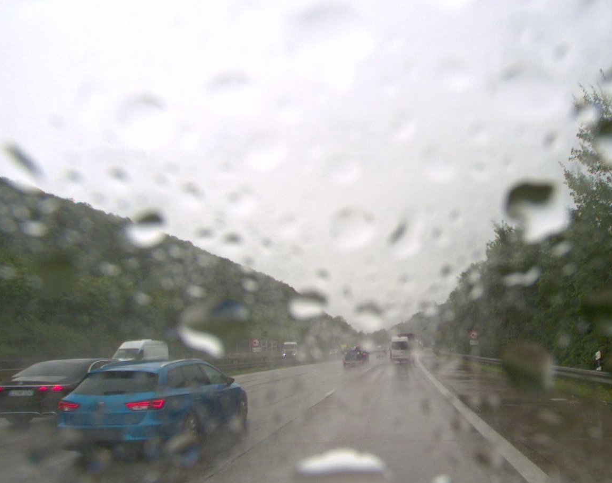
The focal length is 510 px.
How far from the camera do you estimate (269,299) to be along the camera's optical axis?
46.2m

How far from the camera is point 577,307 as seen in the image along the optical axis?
23.0m

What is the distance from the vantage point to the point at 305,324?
45925mm

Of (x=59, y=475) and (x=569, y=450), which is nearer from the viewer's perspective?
(x=59, y=475)

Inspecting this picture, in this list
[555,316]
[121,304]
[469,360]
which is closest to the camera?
[555,316]

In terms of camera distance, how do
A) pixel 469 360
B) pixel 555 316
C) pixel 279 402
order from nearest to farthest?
pixel 555 316
pixel 469 360
pixel 279 402

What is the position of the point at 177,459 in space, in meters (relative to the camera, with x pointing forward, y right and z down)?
(6.82, -1.70, 2.89)

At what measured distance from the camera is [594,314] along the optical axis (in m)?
22.6

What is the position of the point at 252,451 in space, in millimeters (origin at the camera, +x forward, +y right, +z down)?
(7428, -786, 3070)

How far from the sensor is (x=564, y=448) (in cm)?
647

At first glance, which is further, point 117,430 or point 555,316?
point 555,316

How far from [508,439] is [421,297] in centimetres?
3671

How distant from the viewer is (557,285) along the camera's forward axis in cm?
2767

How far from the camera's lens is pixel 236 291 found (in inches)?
1805

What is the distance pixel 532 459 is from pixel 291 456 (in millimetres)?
3264

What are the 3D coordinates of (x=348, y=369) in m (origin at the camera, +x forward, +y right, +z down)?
(42.13, 3.66, 10.60)

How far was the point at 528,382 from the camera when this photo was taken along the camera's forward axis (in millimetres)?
18618

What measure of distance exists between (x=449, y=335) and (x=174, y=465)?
38912 mm

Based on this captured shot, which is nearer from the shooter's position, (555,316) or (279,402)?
(555,316)

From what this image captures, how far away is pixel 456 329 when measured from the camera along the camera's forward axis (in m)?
42.3

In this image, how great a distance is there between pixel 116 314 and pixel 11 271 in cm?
1917

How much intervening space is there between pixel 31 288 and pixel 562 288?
5526cm

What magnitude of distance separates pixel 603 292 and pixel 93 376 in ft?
70.5
